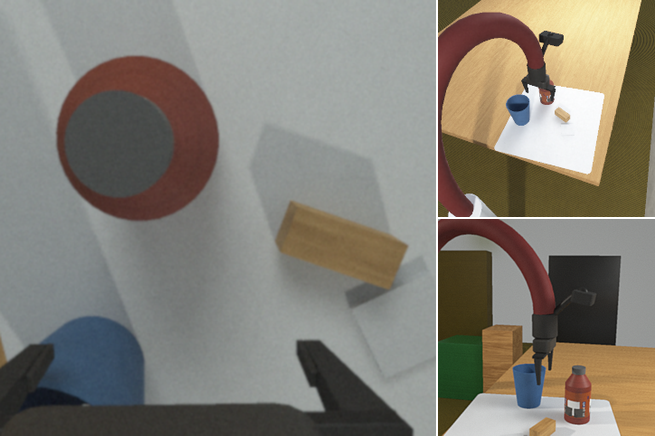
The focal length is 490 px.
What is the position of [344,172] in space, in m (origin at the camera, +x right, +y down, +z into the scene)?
(0.066, -0.024, 0.260)

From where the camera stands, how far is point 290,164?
0.851 ft

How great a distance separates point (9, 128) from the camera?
0.836 ft

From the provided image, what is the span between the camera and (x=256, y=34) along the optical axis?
0.811 feet

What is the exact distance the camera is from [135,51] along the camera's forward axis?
9.77 inches

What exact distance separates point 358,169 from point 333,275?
0.059 m

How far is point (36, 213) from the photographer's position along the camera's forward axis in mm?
263

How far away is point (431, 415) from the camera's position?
28.7cm

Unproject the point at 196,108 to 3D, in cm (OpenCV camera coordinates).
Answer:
(-0.7, -3.7, 16.5)

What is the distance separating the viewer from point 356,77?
0.252 metres

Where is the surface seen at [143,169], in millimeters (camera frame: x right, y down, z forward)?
(-21, -14, 139)

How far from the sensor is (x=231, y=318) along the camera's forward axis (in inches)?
10.83

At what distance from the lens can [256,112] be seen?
0.254 m
